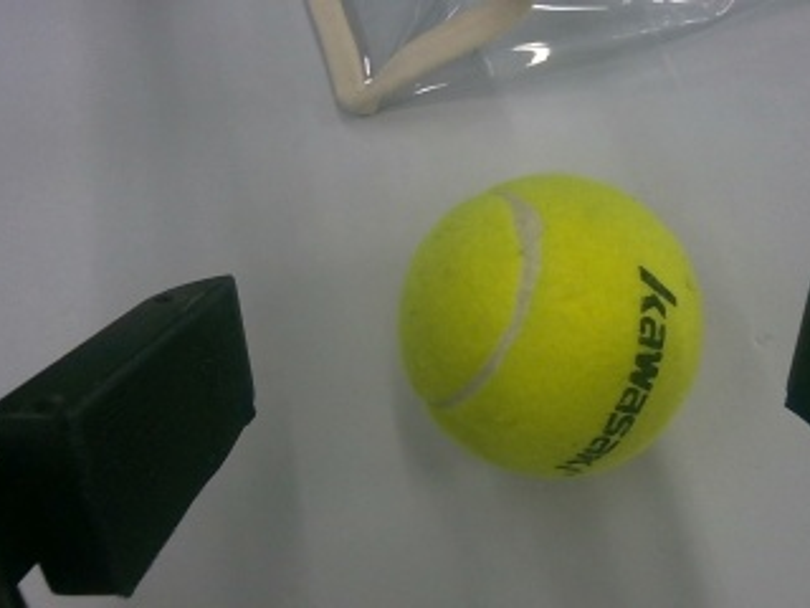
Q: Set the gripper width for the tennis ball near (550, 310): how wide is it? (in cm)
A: 5.9 cm
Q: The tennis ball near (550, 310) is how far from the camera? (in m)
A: 0.095 m
